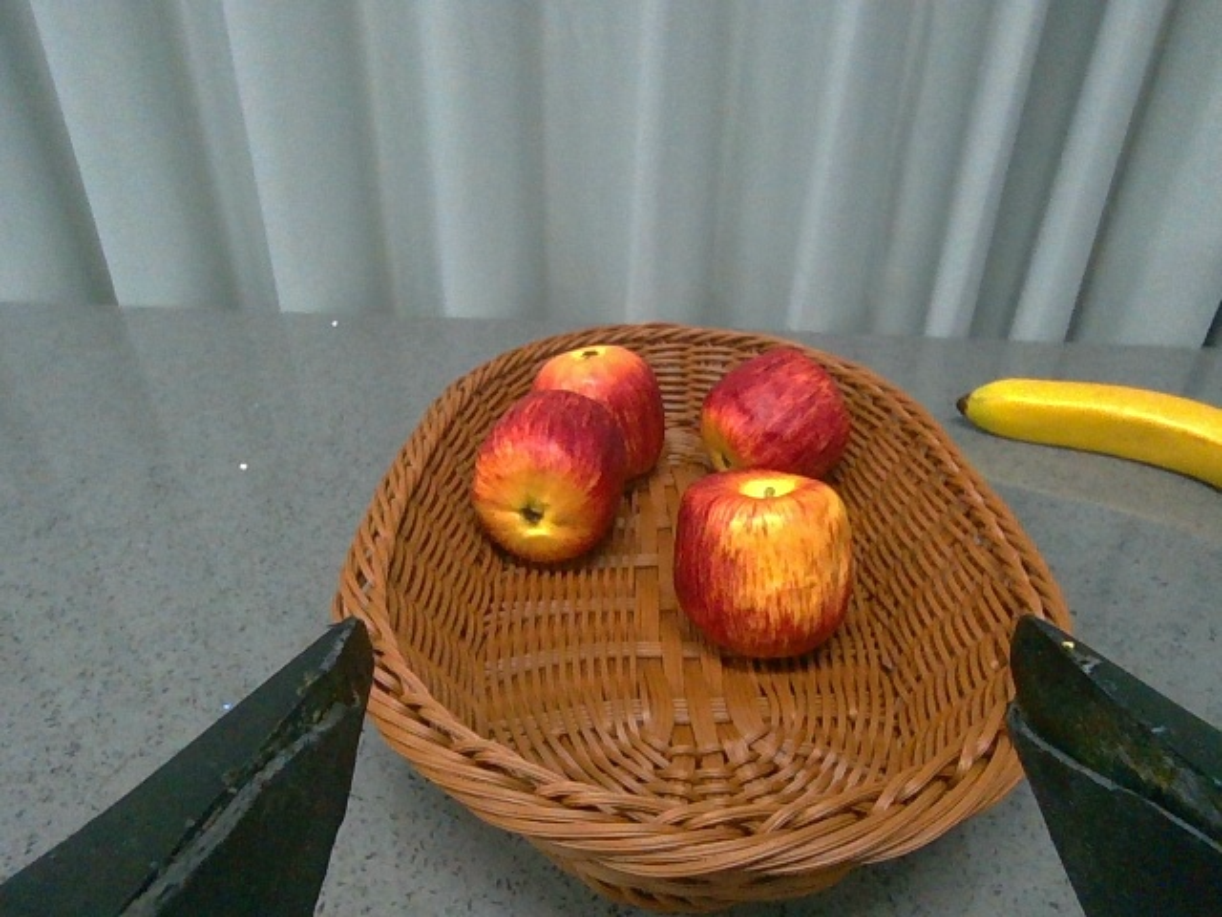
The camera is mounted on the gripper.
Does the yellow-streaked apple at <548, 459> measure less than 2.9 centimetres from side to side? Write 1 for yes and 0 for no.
0
